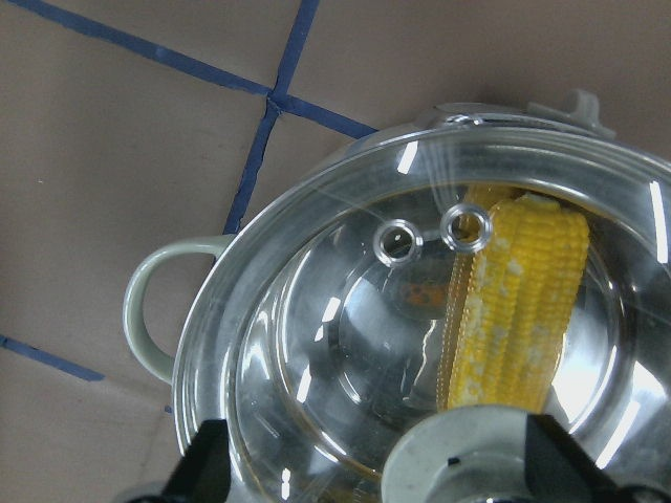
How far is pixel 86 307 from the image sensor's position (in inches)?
13.83

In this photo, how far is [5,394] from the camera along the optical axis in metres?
0.38

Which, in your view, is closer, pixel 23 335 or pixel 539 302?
pixel 539 302

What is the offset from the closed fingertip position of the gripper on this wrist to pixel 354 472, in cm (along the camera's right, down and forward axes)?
(-0.1, 7.4, 13.2)

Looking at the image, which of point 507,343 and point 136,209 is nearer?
point 507,343

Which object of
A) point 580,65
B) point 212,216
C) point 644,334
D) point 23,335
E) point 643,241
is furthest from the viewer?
point 23,335

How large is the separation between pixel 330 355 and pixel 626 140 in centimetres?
21.8

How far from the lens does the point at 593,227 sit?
221 mm

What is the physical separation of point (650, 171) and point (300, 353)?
7.72 inches

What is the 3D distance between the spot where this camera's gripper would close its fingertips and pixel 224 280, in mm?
77

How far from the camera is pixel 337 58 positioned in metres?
0.29

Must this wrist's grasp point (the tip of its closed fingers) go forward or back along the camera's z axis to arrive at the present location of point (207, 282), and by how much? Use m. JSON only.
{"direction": "forward", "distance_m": 0.023}

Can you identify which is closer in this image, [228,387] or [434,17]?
[228,387]

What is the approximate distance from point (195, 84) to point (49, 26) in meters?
0.10

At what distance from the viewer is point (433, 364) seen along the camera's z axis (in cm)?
30.6

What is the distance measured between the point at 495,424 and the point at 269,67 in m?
0.24

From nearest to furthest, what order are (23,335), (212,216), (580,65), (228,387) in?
(228,387), (580,65), (212,216), (23,335)

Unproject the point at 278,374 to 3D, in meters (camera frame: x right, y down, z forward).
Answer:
(-0.033, 0.069, 0.275)

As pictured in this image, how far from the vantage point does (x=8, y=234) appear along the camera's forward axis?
343 mm

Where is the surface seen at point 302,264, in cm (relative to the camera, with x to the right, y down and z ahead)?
(-1.9, 0.7, 26.9)

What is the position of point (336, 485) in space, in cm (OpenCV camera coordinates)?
(-0.1, 13.4, 27.8)

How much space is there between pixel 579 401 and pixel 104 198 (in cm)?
32.4

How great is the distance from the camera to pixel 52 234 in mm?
340

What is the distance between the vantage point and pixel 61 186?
0.33m

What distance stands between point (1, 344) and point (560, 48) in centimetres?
43.4

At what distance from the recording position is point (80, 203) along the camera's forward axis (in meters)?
0.33

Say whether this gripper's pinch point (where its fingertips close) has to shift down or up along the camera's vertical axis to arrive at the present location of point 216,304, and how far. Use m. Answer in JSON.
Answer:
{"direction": "up", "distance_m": 0.037}
